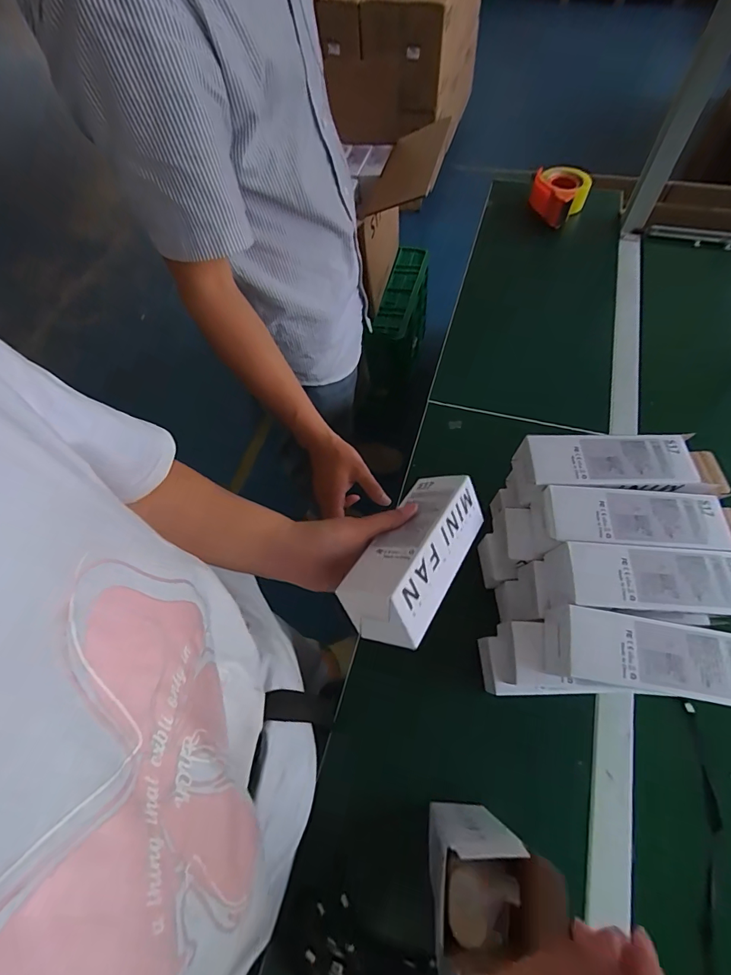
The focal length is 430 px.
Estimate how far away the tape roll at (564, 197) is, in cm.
97.9
